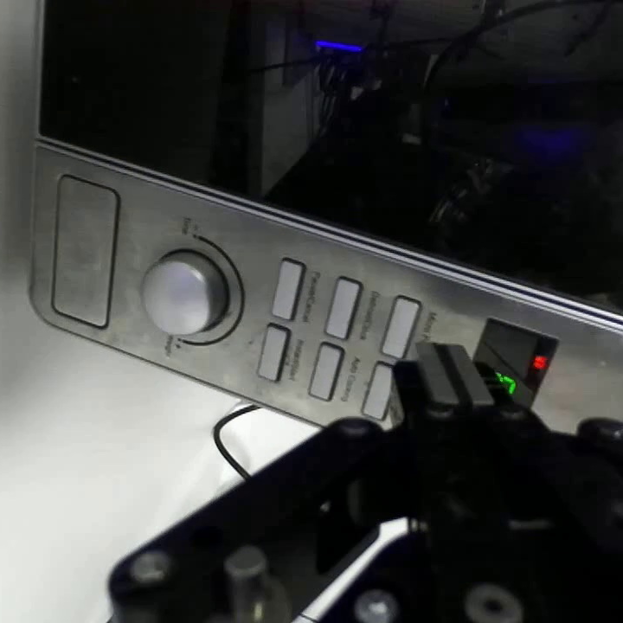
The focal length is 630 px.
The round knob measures 3.2 cm across.
